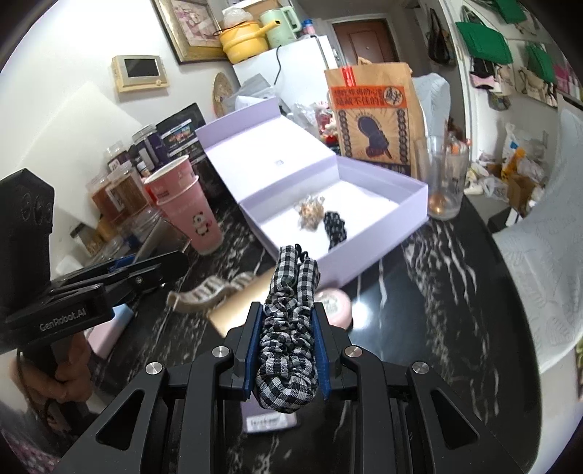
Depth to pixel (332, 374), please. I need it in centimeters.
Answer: 7.0 cm.
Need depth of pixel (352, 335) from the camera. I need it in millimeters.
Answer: 213 mm.
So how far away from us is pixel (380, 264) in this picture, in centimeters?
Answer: 26.7 cm.
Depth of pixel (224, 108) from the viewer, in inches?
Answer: 26.8 in.
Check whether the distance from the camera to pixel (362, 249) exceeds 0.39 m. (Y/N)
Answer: N.
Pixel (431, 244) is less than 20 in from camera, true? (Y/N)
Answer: Y.
